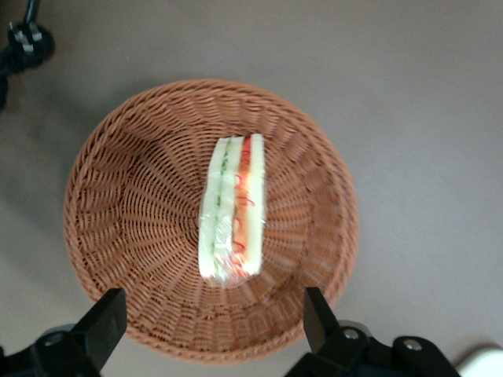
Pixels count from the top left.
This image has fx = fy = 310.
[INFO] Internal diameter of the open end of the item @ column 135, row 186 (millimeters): 270 mm
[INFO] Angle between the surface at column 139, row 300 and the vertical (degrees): 34°
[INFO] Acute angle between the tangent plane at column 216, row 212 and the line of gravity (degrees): 43°
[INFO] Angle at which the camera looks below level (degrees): 81°
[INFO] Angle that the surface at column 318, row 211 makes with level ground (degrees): 61°
